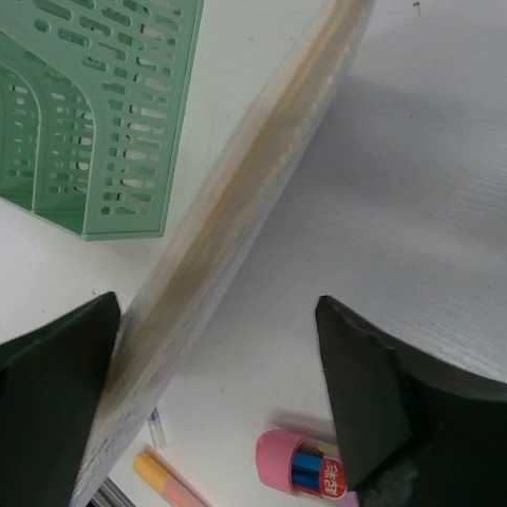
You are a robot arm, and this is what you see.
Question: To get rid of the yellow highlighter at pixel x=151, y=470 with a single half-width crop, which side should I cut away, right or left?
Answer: left

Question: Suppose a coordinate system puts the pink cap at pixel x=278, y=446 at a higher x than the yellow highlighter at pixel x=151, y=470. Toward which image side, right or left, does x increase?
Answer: right

